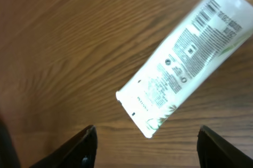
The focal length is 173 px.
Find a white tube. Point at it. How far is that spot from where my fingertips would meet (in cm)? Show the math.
Where the fingertips would meet: pixel (145, 135), depth: about 9.5 cm
White tube: pixel (191, 56), depth: about 15.8 cm
Forward = object depth - fingertip depth = 15.8 - 9.5 = 6.3 cm
Right of the fingertips: about 4.1 cm
Down from the fingertips: about -4.9 cm
Distance = sqrt(forward^2 + right^2 + down^2) = sqrt(6.3^2 + 4.1^2 + (-4.9)^2) = 9.0 cm
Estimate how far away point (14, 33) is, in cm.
35.7
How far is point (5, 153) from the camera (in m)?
0.448
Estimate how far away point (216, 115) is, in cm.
19.5
